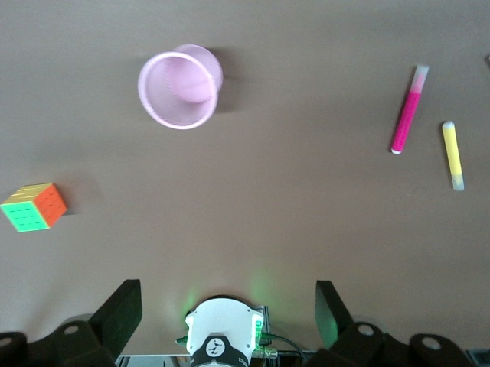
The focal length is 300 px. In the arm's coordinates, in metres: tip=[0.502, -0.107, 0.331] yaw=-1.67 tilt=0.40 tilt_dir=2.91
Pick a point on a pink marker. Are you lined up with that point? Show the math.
Pink marker: pixel (421, 73)
Going straight down, the gripper lands at: (251, 124)
Error right in the picture ≈ 0.241 m
Error up in the picture ≈ 0.075 m
Picture right, in the arm's axes = (cos(yaw), sin(yaw)) = (cos(-1.67), sin(-1.67)) = (-0.099, -0.995)
Picture up, in the arm's axes = (-sin(yaw), cos(yaw)) = (0.995, -0.099)
Move = error right × picture right + error up × picture up = 0.241 × (-0.099, -0.995) + 0.075 × (0.995, -0.099) = (0.051, -0.247) m
New position = tip + move = (0.502, -0.107) + (0.051, -0.247) = (0.553, -0.354) m
Distance to move = √(0.051² + (-0.247)²) = 0.252 m
Lined up (within 0.02 m)? 0.252 ≥ 0.02, so no
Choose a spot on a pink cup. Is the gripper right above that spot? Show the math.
Pink cup: pixel (181, 79)
Going straight down, the gripper lands at: (251, 124)
Error right in the picture ≈ -0.100 m
Error up in the picture ≈ 0.070 m
Picture right, in the arm's axes = (cos(yaw), sin(yaw)) = (cos(-1.67), sin(-1.67)) = (-0.099, -0.995)
Picture up, in the arm's axes = (-sin(yaw), cos(yaw)) = (0.995, -0.099)
Move = error right × picture right + error up × picture up = -0.100 × (-0.099, -0.995) + 0.070 × (0.995, -0.099) = (0.080, 0.093) m
New position = tip + move = (0.502, -0.107) + (0.080, 0.093) = (0.582, -0.014) m
Distance to move = √(0.080² + 0.093²) = 0.123 m
Lined up (within 0.02 m)? 0.123 ≥ 0.02, so no
